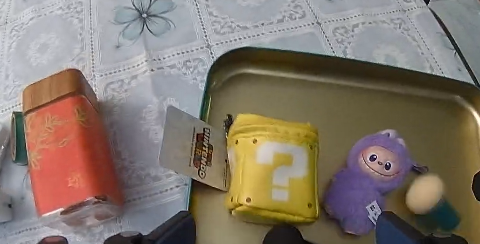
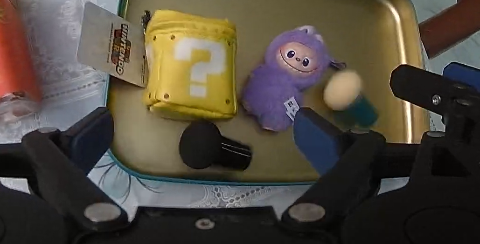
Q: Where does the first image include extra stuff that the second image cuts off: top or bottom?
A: top
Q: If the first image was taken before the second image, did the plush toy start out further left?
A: no
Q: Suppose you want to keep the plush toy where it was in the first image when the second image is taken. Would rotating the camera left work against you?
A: no
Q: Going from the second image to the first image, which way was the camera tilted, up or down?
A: up
